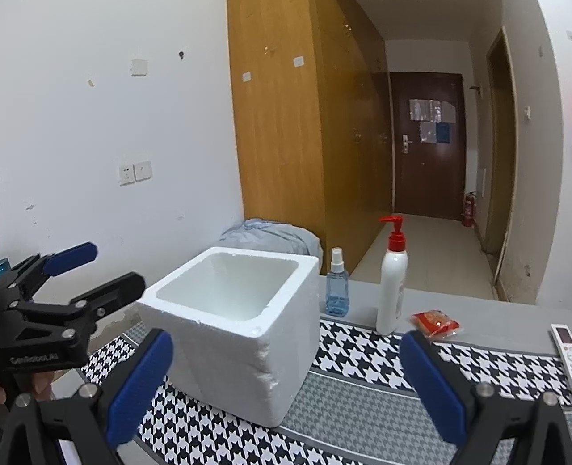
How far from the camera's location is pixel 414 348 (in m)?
0.09

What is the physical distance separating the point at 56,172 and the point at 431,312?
127.6cm

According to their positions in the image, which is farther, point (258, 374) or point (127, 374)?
point (258, 374)

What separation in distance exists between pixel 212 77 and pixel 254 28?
419 mm

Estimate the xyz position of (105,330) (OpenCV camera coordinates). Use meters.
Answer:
(-0.844, 0.438, 1.015)

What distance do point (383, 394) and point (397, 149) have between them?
3.70 m

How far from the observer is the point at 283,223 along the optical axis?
1704 mm

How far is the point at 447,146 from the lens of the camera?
307.2 centimetres

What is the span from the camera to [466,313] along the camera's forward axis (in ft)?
1.43

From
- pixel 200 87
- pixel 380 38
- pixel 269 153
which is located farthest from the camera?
pixel 380 38

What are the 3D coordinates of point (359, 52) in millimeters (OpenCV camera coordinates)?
(631, -1587, 1964)

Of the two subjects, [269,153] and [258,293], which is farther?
[269,153]

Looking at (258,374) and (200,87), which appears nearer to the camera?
(258,374)

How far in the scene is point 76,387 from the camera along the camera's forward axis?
1.014ft

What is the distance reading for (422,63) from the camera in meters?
2.85

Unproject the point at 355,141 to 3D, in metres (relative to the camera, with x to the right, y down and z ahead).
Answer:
(0.527, -0.692, 1.958)

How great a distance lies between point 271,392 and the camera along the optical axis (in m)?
0.25

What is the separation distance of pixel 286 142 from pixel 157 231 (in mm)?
857

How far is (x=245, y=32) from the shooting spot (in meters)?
1.39

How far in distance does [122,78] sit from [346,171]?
149.2cm

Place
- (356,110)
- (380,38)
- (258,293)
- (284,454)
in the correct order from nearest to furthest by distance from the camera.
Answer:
(284,454), (258,293), (356,110), (380,38)

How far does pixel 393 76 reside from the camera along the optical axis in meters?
3.11

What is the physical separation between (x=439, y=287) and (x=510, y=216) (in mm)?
801
